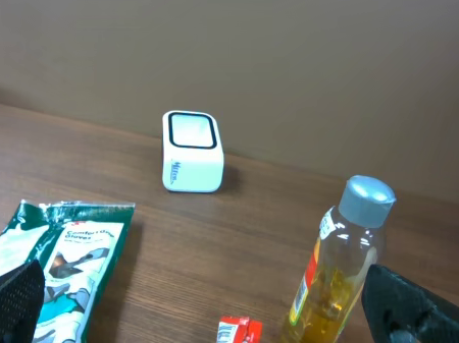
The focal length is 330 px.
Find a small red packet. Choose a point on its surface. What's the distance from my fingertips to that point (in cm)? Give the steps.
Where the fingertips would meet: pixel (203, 280), depth ≈ 9.5 cm
Small red packet: pixel (240, 329), depth ≈ 24.9 cm
Ahead = object depth − fingertip depth = 24.9 − 9.5 = 15.4 cm
Right of the fingertips ≈ 2.8 cm
Down from the fingertips ≈ 9.4 cm
Total distance = √(ahead² + right² + down²) = √(15.4² + 2.8² + 9.4²) = 18.3 cm
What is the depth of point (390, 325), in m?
0.082
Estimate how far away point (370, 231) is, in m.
0.224
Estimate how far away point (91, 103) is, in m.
0.670
